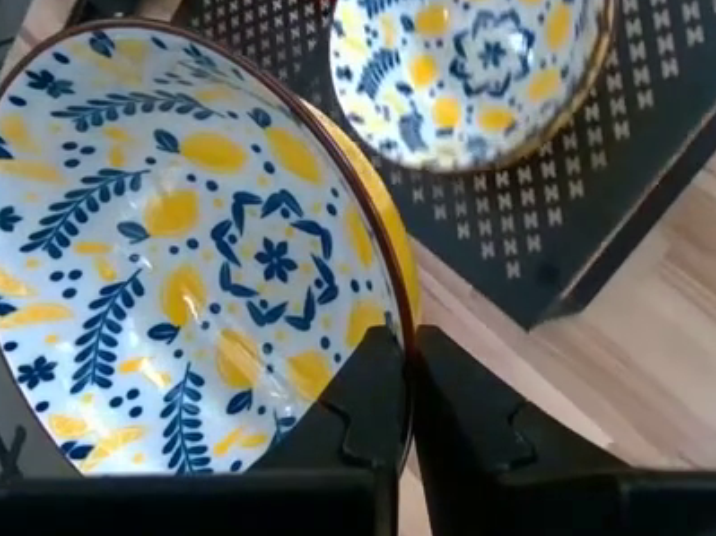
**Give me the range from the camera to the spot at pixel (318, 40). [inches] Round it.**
The z-distance from the camera to the spot at pixel (318, 40) is 14 inches.

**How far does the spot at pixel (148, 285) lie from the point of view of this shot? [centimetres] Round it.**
The spot at pixel (148, 285) appears at a camera distance of 17 centimetres.

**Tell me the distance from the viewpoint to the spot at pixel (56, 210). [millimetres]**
In this image, the depth of the spot at pixel (56, 210) is roughly 154 millimetres.

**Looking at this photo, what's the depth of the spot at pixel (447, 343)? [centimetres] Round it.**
From the lens, the spot at pixel (447, 343) is about 10 centimetres away.

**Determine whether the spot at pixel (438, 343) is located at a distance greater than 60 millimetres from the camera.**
yes

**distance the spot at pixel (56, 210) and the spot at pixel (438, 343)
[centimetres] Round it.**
The segment joining the spot at pixel (56, 210) and the spot at pixel (438, 343) has a length of 11 centimetres.

